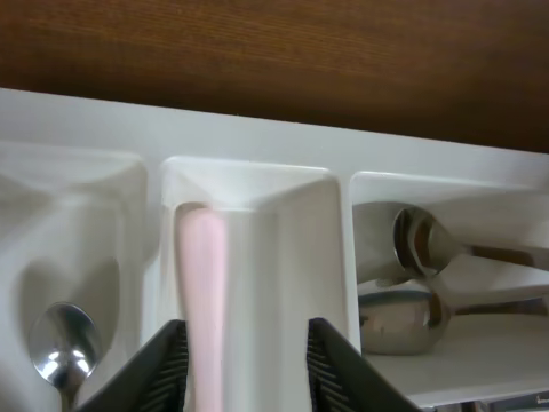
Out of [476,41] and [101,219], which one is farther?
[476,41]

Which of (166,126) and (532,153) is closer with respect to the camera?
(166,126)

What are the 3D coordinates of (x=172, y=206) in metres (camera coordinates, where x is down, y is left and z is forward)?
(0.000, 0.046, 0.163)

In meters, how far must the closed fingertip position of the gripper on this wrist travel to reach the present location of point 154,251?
0.060

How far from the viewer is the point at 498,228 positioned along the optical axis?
25.6 cm

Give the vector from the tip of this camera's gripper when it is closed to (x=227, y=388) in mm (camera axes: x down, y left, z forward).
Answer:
(56, 16, 85)

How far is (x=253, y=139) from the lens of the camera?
157mm

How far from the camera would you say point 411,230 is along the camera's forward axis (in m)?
0.214

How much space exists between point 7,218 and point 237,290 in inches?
4.42

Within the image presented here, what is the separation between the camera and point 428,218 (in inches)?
8.79

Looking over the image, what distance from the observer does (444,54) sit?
281mm

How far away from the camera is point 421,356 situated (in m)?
0.195

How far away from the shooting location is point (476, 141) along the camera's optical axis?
0.898ft

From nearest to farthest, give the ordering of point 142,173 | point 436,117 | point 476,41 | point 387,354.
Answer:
point 142,173 < point 387,354 < point 436,117 < point 476,41

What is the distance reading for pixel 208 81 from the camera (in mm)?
211

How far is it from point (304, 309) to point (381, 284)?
0.170ft

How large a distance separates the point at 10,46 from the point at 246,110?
125 millimetres

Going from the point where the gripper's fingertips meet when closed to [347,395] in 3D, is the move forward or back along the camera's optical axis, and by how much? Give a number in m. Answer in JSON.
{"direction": "back", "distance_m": 0.033}

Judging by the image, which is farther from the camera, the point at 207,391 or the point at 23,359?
the point at 207,391

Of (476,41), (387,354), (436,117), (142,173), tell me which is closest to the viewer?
(142,173)

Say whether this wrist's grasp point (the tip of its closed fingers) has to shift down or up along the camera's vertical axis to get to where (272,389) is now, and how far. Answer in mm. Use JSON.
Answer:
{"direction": "down", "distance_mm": 59}

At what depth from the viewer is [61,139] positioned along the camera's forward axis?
0.430 ft

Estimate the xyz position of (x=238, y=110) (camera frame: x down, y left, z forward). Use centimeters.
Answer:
(-5.5, 2.1, 21.3)

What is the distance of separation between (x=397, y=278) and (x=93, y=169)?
0.535 feet

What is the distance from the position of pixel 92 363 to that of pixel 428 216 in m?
0.192

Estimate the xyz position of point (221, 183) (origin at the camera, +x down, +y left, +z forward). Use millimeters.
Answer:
(-10, 25, 170)
